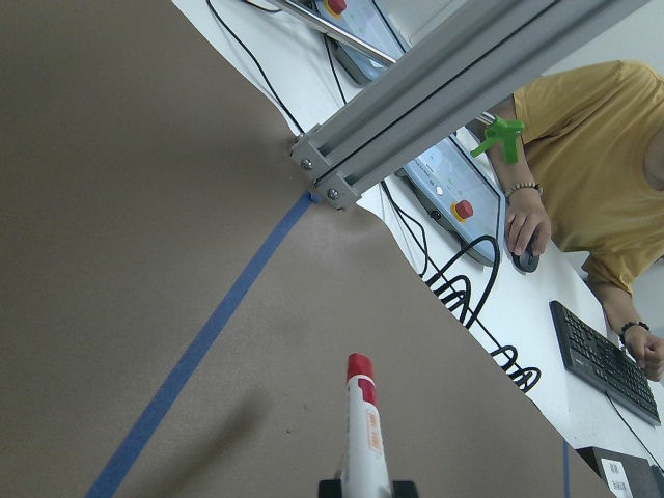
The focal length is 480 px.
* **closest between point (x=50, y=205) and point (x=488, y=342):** Point (x=50, y=205).
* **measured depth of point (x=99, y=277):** 245 millimetres.
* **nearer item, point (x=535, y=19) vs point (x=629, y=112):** Point (x=535, y=19).
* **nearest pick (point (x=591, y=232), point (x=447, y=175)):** Point (x=447, y=175).
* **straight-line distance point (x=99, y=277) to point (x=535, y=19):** 289 millimetres.
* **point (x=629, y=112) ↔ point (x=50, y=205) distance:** 1200 millimetres.
